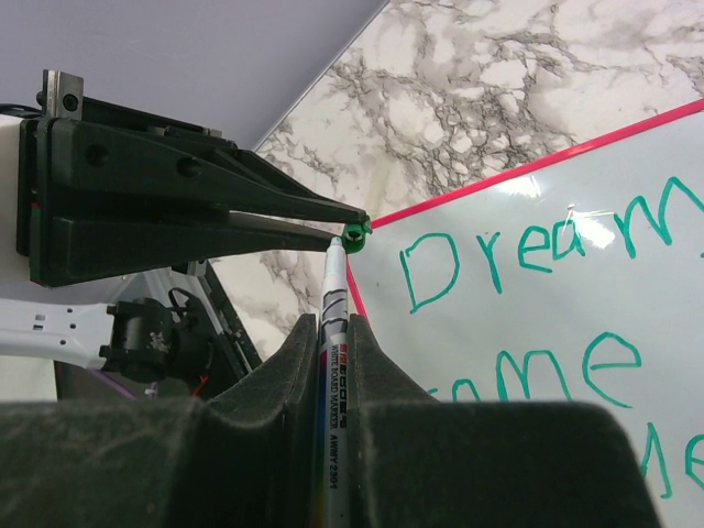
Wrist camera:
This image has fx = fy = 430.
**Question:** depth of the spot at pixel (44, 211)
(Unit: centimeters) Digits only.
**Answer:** 15.0

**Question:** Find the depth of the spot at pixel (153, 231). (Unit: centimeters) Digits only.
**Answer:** 16.9

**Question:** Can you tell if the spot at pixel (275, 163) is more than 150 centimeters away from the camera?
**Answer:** No

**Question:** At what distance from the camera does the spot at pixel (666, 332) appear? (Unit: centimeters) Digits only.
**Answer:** 25.5

